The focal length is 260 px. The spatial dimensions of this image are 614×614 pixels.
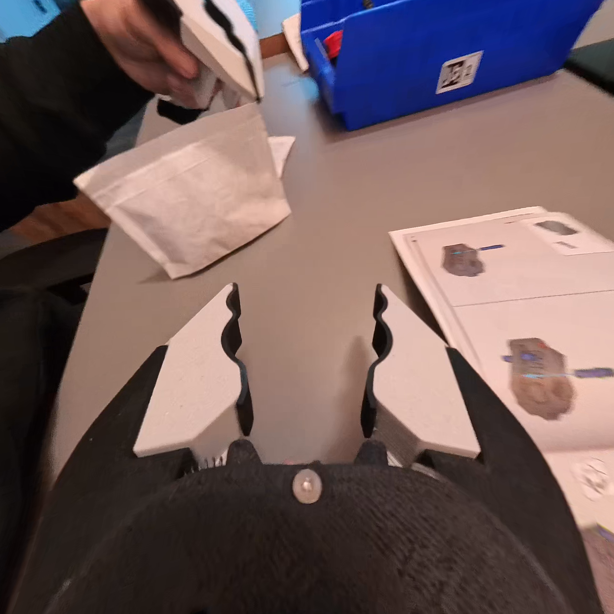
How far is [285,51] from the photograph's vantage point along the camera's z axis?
19.48 inches

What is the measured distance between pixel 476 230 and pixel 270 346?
7.61 inches

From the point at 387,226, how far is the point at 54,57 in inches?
13.12

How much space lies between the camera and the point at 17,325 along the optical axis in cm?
21.7

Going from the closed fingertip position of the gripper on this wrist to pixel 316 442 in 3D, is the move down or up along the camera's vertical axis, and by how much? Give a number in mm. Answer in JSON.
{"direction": "down", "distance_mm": 100}

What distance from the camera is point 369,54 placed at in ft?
0.846

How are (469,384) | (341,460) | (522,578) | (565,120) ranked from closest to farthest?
(522,578)
(469,384)
(341,460)
(565,120)

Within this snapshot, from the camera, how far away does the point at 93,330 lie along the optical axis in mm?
236

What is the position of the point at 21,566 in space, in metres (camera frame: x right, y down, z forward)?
(-0.173, 0.157, 0.156)

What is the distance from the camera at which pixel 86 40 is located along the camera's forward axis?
8.88 inches

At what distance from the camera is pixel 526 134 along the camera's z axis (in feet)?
0.883

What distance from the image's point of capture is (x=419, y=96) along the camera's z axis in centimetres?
30.4

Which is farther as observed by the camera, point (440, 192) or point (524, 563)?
point (440, 192)

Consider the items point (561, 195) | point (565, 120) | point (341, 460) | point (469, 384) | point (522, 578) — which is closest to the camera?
point (522, 578)

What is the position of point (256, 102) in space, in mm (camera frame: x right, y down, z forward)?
(-37, -153, 192)

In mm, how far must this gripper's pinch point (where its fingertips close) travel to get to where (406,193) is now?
174

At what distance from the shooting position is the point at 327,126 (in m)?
0.339

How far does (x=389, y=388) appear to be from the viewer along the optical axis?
74 millimetres

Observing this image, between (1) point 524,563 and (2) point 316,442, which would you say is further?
(2) point 316,442

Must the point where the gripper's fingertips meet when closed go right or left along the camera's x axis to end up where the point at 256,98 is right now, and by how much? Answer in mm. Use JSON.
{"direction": "left", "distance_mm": 37}

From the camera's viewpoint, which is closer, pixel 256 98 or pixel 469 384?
pixel 469 384

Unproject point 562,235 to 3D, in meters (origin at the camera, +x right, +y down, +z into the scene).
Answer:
(0.187, -0.052, 0.189)

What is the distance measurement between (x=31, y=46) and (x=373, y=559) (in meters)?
0.414

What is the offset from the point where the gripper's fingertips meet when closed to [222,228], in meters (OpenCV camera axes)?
(-0.076, -0.056, 0.081)

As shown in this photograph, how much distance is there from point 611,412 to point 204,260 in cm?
28.2

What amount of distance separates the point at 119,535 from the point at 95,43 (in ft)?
1.188

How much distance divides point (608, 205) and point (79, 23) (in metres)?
0.469
